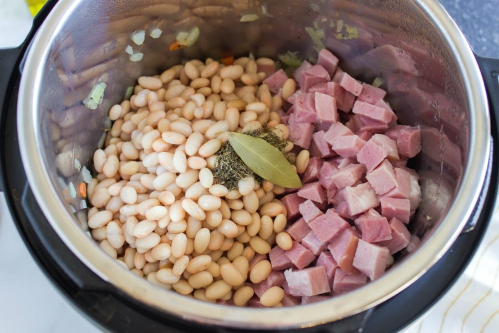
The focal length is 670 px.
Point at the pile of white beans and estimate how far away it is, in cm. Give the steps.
Pixel: (183, 187)
Endpoints: (190, 60), (193, 297)
Apparent size = √((193 - 190)² + (297 - 60)²) = 237 px
Real size ≈ 15.0 cm
Distance = focal length · real size / apparent size = 670 · 15.0 / 237 = 42.4 cm
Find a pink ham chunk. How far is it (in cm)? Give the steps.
Pixel: (307, 281)
Endpoints: (286, 281), (329, 282)
Apparent size = √((329 - 286)² + (282 - 281)²) = 43 px
Real size ≈ 2.5 cm
Distance = focal length · real size / apparent size = 670 · 2.5 / 43 = 39.0 cm
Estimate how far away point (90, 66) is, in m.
0.43
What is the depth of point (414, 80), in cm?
43.7
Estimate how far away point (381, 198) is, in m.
0.41
